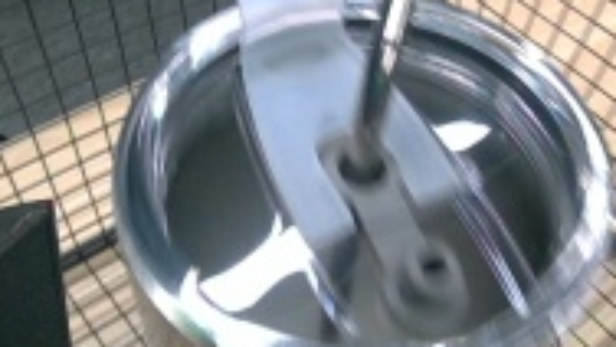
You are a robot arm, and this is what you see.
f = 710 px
Checking: how far is pixel x=14, y=21 from my camera right now (mm)?
=> 1327 mm.
how far away is pixel x=47, y=4 from the camera in this shot
(Unit: mm)
=> 1354 mm.
Could you estimate how far pixel x=109, y=270 is from the camera (mm)?
=> 325 mm.
Let me check the distance from pixel x=14, y=21 to pixel x=109, y=270. (Unit: mm)
=> 1141 mm.
Give me the depth of pixel x=86, y=299. (Unit: mm)
=> 316 mm.
What's the distance from my viewpoint to pixel x=99, y=276 (mm)?
=> 322 mm.
